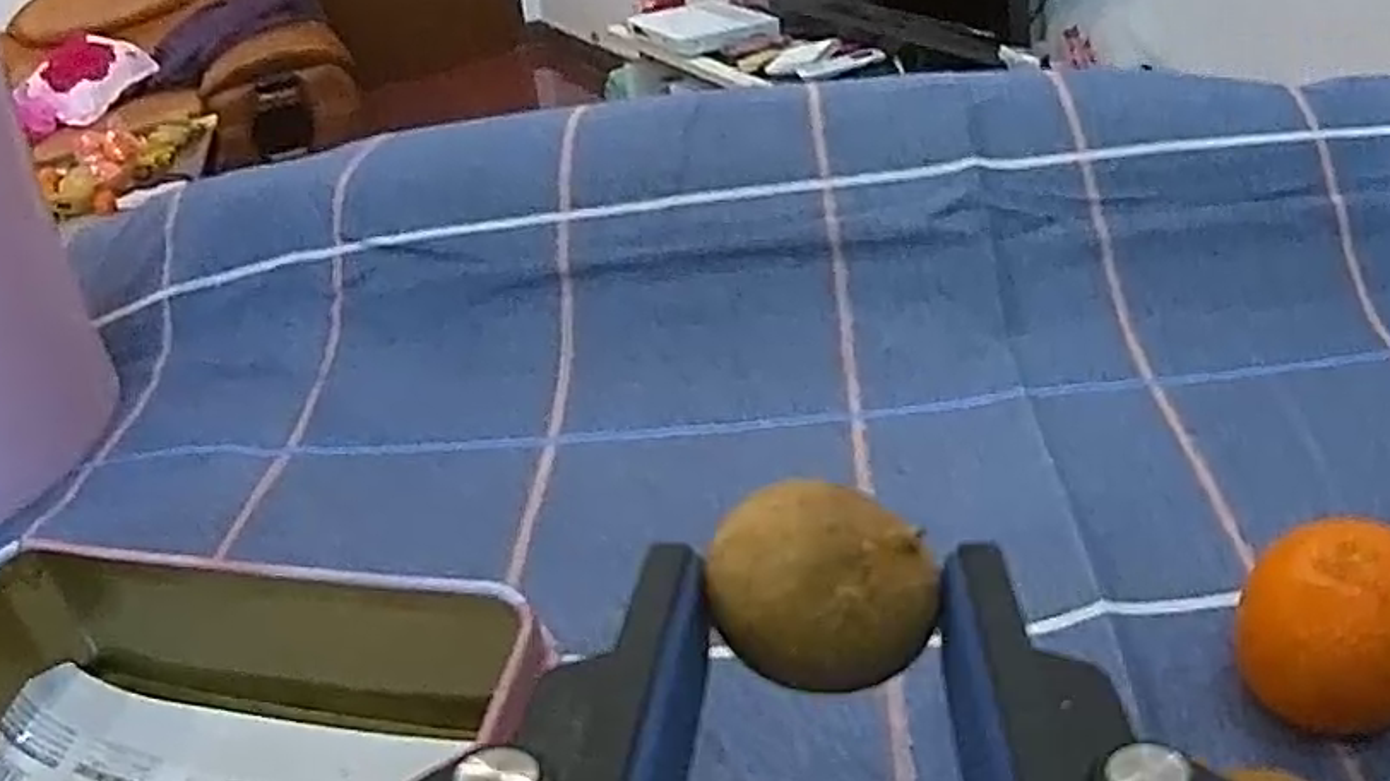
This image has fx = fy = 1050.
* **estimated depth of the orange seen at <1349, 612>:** 17.4 centimeters
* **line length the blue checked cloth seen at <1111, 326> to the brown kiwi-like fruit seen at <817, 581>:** 23.4 centimeters
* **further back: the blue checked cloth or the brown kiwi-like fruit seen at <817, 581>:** the blue checked cloth
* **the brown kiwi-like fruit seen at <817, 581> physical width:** 2.7 centimeters
